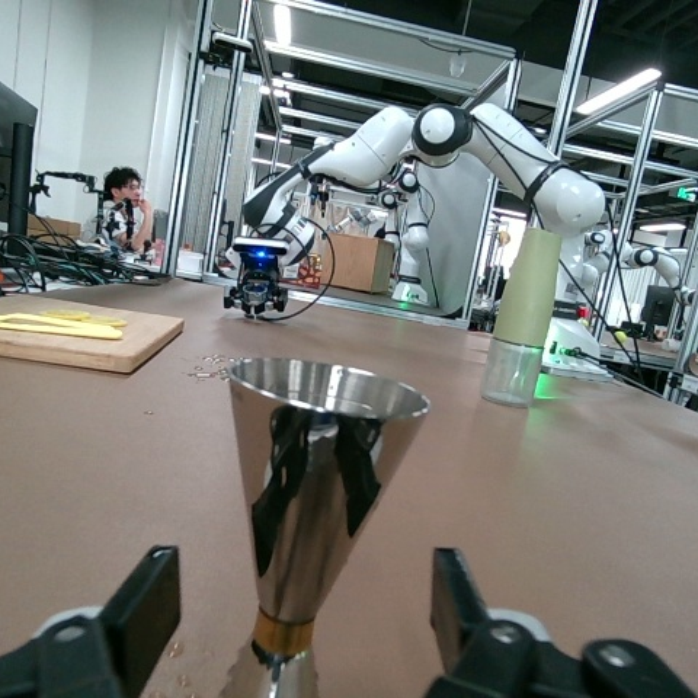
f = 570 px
Relative to the jaws, the side-to-side position of the metal jigger is 0.7 cm to the right.
The left/right displacement of the wooden cutting board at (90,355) relative to the tool tip is 23.4 cm to the left.
For the fingertips to be even with the wooden cutting board, the arm must advance 38.3 cm.
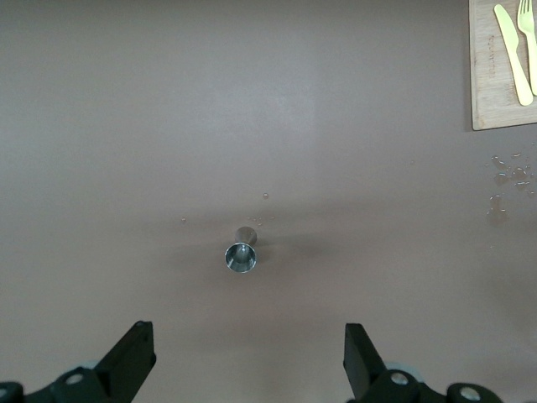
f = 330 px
Relative to the jaws, the side-to-side position of the metal jigger is 4.4 cm to the left.
For the fingertips to be even with the metal jigger, the arm must advance 41.5 cm.
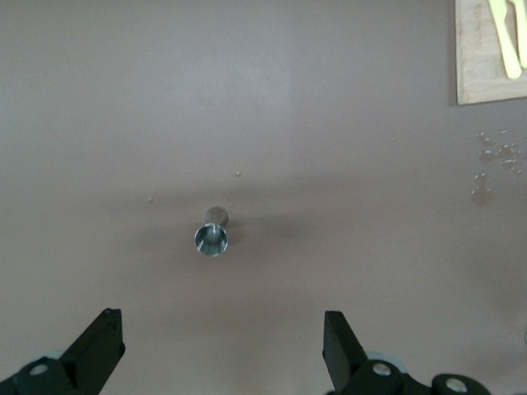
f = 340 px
Relative to the jaws, the side-to-side position of the metal jigger is 4.7 cm to the left.
For the fingertips to be even with the metal jigger, the arm must advance 41.4 cm.
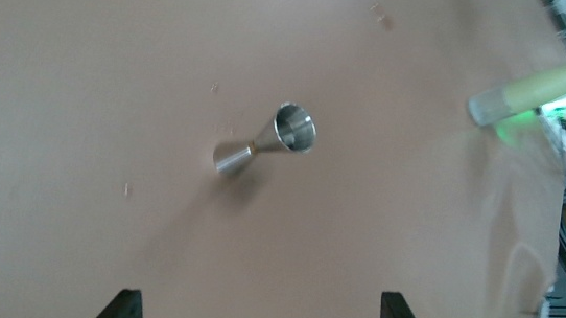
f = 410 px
Relative to the jaws, the side-to-side position of the metal jigger is 1.0 cm to the right.
For the fingertips to be even with the metal jigger, the arm must advance 23.1 cm.
